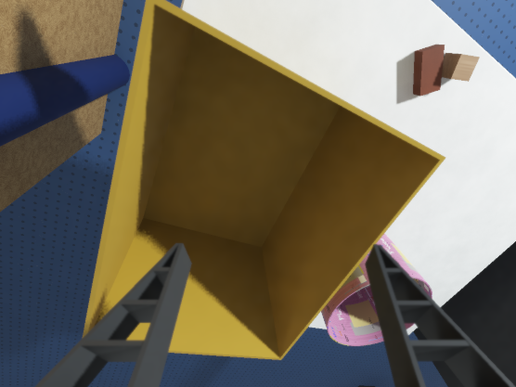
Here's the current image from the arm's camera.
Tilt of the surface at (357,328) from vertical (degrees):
0°
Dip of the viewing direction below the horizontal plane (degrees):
59°
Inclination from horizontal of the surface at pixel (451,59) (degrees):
90°
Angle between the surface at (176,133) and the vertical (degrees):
90°
